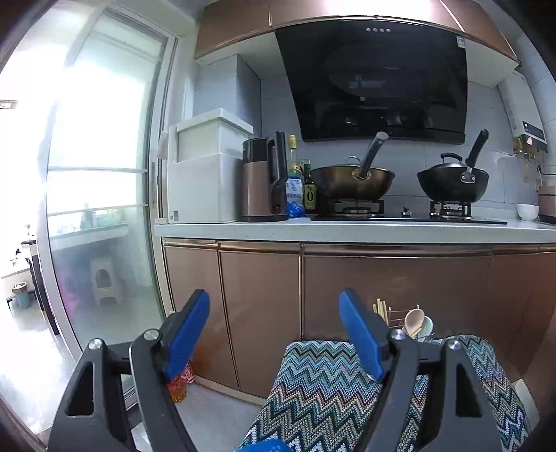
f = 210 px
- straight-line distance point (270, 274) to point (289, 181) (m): 0.371
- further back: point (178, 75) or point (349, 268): point (178, 75)
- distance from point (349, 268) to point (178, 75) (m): 1.218
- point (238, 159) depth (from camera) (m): 0.675
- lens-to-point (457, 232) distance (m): 0.392
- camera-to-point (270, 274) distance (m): 0.594
